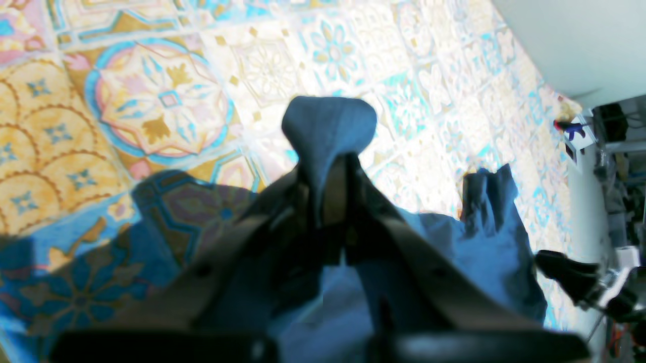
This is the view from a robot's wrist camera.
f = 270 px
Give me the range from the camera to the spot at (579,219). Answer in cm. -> It's about 81.2 centimeters away.
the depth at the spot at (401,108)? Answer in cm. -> 35.0 centimeters from the camera.
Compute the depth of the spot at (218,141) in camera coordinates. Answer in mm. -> It's about 206 millimeters away.
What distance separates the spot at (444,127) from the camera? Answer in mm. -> 408 millimeters.
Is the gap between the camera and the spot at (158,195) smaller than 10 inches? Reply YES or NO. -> YES.
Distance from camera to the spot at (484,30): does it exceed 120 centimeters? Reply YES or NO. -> NO.
